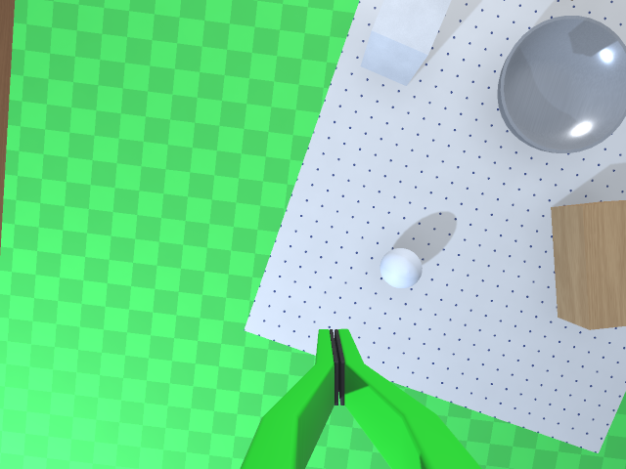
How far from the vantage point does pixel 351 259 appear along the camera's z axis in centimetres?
28.3

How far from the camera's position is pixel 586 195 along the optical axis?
0.915ft

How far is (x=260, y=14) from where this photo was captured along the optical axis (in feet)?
0.88

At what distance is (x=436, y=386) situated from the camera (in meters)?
0.29

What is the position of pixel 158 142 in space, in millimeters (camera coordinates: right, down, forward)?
(-161, -97, 277)

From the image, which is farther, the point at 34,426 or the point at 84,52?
the point at 34,426

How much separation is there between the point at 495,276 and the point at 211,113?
0.35m

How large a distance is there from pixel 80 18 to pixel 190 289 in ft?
0.98

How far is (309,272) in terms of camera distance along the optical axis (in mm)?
284

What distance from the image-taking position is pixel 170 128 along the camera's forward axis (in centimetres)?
27.6

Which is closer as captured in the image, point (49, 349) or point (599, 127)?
point (599, 127)

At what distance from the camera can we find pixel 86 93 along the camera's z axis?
0.27m

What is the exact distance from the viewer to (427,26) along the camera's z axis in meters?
0.22

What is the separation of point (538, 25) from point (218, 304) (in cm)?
40.8

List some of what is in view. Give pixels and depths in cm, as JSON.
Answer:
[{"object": "ball", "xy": [401, 268], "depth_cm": 24.4}, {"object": "bowl", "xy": [564, 85], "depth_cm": 26.9}, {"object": "block", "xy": [403, 37], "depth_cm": 22.0}]

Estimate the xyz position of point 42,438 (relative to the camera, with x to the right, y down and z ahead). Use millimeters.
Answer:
(-301, 227, 294)

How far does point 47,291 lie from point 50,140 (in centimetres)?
16.1
